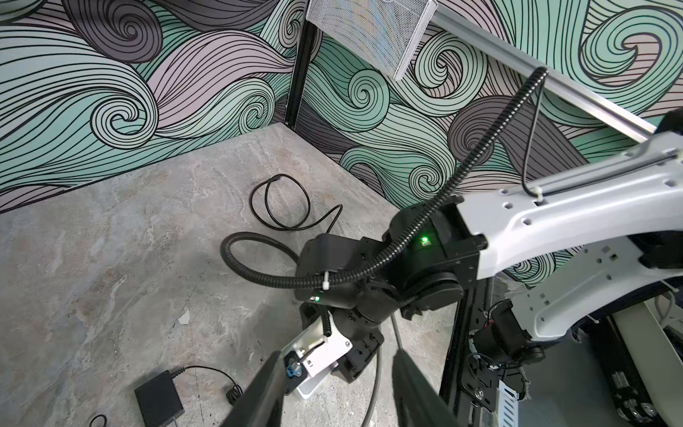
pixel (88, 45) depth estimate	0.376 meters
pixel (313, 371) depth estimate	0.266 meters
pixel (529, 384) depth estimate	0.493 meters
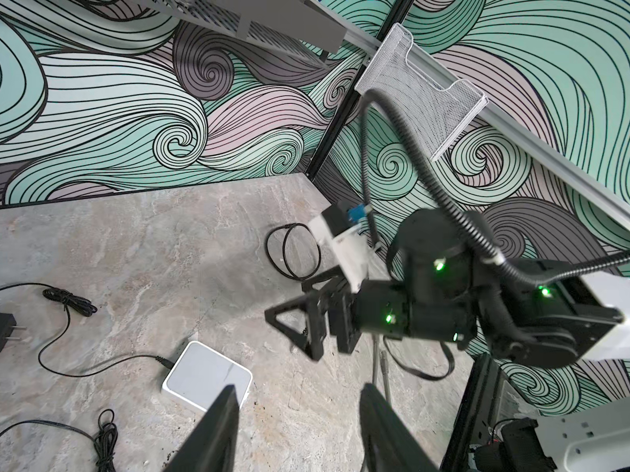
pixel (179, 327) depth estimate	0.394 meters
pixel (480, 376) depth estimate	0.668 meters
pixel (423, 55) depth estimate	0.617 meters
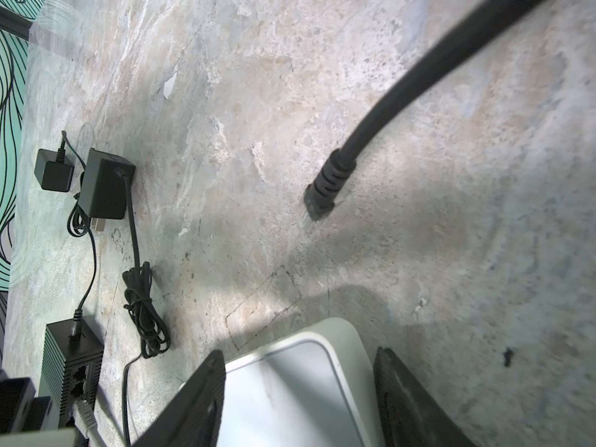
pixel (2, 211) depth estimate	0.520 meters
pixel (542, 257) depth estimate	0.075 meters
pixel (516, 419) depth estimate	0.076 meters
